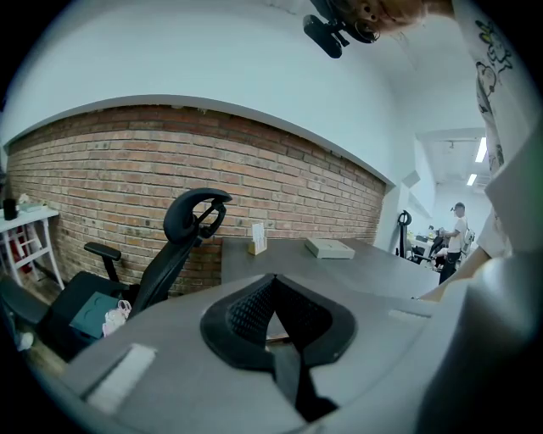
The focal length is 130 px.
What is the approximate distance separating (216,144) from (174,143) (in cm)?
22.8

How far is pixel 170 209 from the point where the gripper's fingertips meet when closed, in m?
0.241

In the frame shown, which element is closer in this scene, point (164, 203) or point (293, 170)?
point (164, 203)

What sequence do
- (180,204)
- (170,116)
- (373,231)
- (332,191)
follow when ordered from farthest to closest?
(373,231), (332,191), (170,116), (180,204)

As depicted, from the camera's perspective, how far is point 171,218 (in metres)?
0.215

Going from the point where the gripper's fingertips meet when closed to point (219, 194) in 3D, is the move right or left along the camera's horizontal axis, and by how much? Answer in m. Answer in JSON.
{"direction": "left", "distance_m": 0.134}

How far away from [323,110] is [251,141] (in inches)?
19.37

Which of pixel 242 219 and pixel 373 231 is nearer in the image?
pixel 242 219

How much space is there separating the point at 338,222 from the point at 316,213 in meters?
0.282

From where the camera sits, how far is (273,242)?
2.495 feet

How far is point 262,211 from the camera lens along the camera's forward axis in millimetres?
758

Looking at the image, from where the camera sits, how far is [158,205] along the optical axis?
0.544 m

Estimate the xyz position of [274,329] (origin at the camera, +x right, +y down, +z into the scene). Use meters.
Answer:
(0.004, 0.244, 0.218)

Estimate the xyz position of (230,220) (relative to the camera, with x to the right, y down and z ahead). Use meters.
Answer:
(-0.236, 0.034, 0.699)

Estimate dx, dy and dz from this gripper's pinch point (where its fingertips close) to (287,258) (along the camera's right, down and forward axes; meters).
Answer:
(0.061, 0.148, 0.465)

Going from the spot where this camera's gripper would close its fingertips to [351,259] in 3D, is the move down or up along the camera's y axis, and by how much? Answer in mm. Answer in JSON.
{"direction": "down", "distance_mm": 202}

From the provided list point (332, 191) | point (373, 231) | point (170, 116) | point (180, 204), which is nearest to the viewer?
point (180, 204)

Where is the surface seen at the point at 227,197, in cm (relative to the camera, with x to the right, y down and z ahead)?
(-11.9, -4.7, 32.9)

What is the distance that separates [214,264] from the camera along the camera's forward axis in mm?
705

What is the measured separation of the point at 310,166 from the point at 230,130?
544 mm

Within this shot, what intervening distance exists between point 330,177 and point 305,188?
252 mm

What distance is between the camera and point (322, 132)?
65.6 cm

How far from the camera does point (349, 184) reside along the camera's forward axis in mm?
992

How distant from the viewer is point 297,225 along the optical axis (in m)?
0.866

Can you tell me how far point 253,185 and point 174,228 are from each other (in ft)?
1.741

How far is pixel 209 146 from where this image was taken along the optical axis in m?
0.586
